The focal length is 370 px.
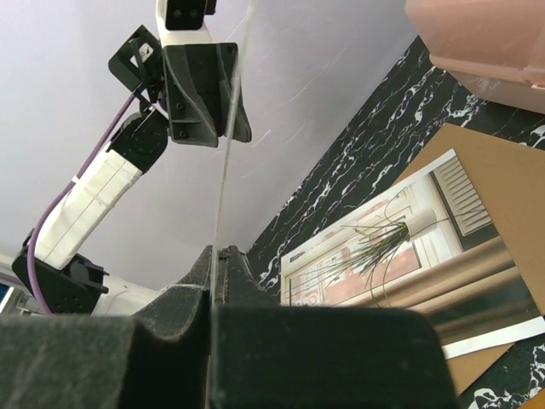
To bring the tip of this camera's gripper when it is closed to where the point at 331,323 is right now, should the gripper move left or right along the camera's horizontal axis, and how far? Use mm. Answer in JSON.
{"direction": "right", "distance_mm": 27}

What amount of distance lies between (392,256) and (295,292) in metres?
0.213

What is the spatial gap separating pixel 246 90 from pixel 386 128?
0.965 ft

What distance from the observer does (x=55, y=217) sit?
0.452 m

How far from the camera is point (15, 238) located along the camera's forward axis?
0.763 m

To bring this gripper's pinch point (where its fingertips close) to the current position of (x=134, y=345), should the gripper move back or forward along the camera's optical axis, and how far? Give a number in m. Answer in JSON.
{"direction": "back", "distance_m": 0.112}

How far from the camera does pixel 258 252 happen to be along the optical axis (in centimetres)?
89.2

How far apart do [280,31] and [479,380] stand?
0.668m

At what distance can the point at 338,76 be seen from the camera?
82.8 centimetres

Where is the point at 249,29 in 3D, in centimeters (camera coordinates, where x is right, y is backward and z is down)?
(-4.5, -72.3, -34.3)

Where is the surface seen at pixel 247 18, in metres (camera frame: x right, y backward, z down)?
(-0.050, -0.715, -0.361)

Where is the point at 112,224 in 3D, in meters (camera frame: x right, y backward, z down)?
(-0.365, -0.813, 0.046)

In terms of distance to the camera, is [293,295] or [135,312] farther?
[293,295]

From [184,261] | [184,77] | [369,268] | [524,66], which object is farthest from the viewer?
[184,261]

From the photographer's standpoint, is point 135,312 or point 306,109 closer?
point 135,312

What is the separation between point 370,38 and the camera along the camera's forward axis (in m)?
0.817

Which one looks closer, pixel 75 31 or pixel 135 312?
pixel 135 312

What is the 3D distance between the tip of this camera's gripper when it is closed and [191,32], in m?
0.324

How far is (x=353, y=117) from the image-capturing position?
860 mm

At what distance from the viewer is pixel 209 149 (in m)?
0.807

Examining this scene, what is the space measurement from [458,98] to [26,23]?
0.761 m

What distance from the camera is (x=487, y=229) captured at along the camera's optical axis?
0.498m

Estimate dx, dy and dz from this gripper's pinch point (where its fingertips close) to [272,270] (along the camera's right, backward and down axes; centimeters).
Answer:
(2.1, -66.4, 12.5)

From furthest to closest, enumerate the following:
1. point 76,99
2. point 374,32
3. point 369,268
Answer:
point 374,32, point 76,99, point 369,268

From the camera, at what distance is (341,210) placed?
29.01 inches

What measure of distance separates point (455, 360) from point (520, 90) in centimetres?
33.4

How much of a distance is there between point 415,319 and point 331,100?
2.812 ft
